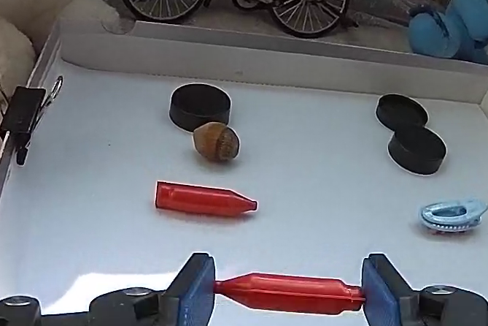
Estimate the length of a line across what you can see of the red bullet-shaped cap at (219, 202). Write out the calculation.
Actual span: about 4.7 cm
Edges: (155, 195), (256, 207)
Span in pixels = sqrt((256 - 155)^2 + (207 - 195)^2) = 102 px
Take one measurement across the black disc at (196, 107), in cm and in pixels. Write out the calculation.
Actual span: about 3.3 cm
Edges: (170, 107), (230, 107)
Span in pixels = 230 - 170 = 60 px
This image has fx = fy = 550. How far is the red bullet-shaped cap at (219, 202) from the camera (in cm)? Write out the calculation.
Distance = focal length * actual span / span in pixels = 550 * 4.7 / 102 = 25.3 cm
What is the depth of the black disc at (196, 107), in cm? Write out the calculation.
Distance = focal length * actual span / span in pixels = 550 * 3.3 / 60 = 30.2 cm
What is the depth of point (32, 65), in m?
0.277
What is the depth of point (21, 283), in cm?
19.0
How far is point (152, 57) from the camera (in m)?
0.320
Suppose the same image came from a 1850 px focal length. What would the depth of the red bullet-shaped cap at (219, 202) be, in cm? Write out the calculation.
Distance = focal length * actual span / span in pixels = 1850 * 4.7 / 102 = 85.2 cm
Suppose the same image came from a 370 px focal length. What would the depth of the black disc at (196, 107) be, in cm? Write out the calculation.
Distance = focal length * actual span / span in pixels = 370 * 3.3 / 60 = 20.4 cm
